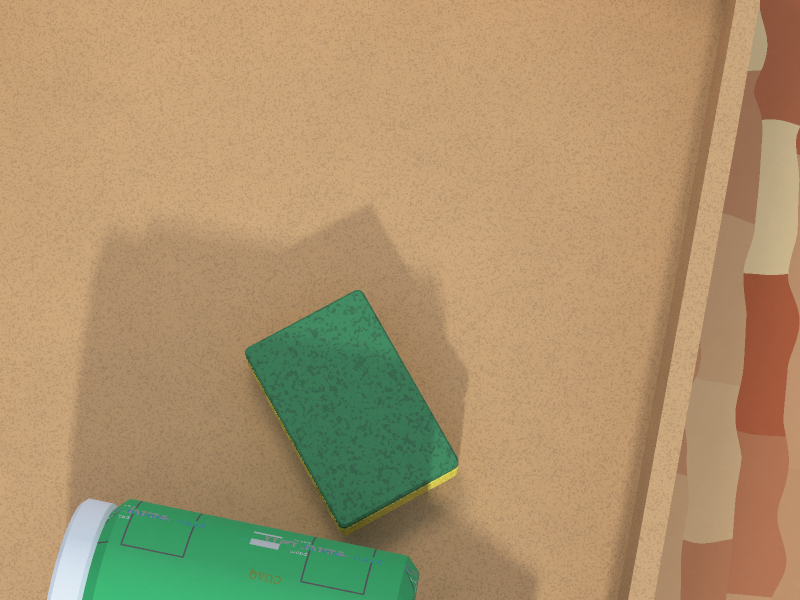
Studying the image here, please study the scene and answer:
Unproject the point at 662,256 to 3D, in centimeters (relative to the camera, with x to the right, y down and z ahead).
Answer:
(12.6, -2.1, 107.4)

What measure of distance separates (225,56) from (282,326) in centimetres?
14.0

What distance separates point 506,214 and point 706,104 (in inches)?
4.46

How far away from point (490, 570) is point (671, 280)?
0.540 feet

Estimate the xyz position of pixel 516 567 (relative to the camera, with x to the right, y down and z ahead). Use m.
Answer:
(0.054, 0.123, 1.035)

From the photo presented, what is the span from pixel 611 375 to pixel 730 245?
0.088 m

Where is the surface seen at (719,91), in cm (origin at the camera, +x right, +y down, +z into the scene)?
(14.6, -9.5, 102.2)

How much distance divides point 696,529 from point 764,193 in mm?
169

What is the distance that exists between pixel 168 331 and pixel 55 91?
0.443ft

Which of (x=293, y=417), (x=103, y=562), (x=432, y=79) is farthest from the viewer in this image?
(x=432, y=79)

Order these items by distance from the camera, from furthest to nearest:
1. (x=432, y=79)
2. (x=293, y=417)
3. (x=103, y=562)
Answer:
(x=432, y=79) > (x=293, y=417) > (x=103, y=562)

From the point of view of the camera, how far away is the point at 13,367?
41.76 inches

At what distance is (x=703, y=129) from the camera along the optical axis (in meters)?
1.084

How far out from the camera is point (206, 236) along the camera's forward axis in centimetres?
107.8

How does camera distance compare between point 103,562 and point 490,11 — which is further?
point 490,11

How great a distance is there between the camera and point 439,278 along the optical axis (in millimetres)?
1072

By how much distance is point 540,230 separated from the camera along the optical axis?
3.537 ft

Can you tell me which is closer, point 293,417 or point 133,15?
point 293,417

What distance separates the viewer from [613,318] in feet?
3.498

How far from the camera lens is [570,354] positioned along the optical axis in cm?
106.2

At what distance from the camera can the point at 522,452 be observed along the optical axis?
41.30 inches

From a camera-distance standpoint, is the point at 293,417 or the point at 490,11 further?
the point at 490,11

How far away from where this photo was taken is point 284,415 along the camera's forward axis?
1.029m
